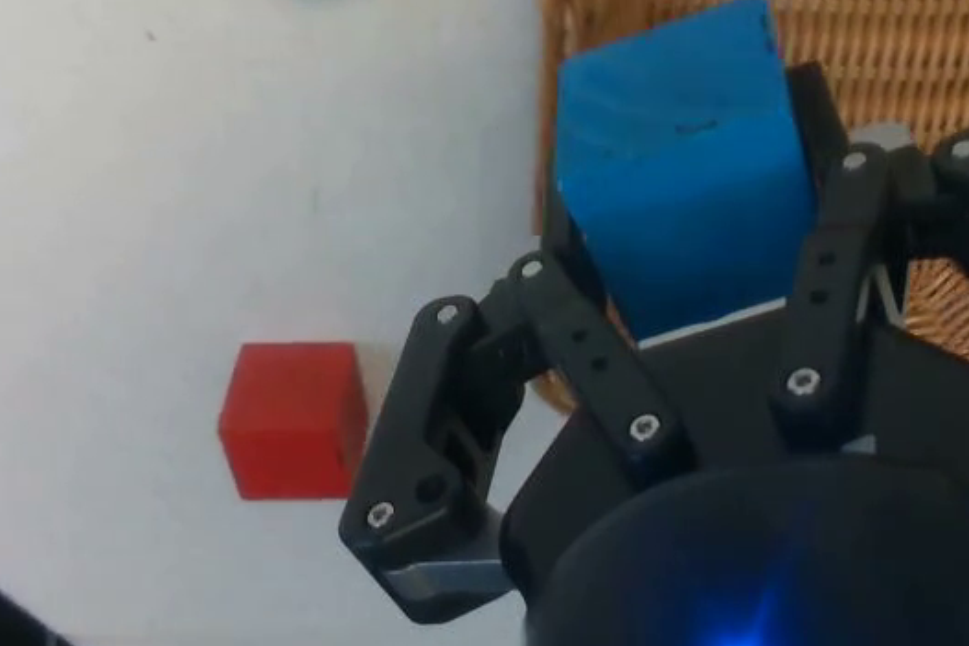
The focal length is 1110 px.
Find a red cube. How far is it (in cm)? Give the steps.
Position in the image: (293, 424)
Endpoints: (293, 345), (293, 499)
Size in pixels = 499 - 345 = 154 px
True size ~ 6.7 cm
Distance = focal length * true size / size in pixels = 1110 * 6.7 / 154 = 48.3 cm
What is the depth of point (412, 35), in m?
0.393
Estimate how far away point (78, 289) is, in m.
0.474
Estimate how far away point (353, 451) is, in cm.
49.2
